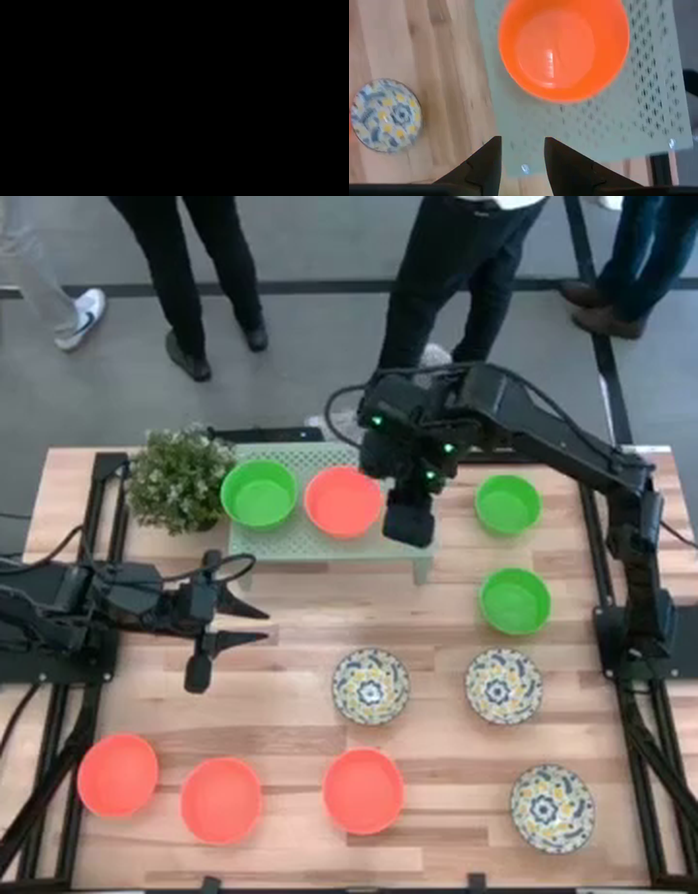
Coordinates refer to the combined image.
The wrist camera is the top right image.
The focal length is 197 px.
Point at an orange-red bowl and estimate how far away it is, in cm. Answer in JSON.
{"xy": [564, 45], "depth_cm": 22.1}
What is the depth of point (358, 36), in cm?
37.0
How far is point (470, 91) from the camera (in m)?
0.37
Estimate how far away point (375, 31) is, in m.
0.37
